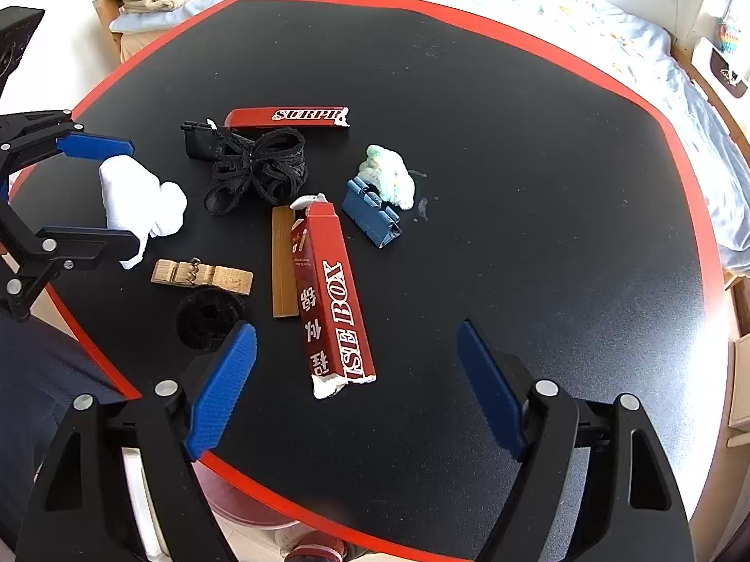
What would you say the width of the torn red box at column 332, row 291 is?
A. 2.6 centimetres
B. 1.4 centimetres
A.

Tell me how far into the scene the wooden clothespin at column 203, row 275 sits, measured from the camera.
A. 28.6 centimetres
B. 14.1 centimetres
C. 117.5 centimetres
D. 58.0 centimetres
B.

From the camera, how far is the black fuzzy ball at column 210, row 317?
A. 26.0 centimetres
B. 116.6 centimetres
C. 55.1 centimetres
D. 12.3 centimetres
D.

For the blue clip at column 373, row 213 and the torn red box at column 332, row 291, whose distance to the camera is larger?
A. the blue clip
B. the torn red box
A.

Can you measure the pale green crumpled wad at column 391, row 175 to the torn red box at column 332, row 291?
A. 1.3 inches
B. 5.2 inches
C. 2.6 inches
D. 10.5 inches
C.

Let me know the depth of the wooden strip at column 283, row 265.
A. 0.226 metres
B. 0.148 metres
B.

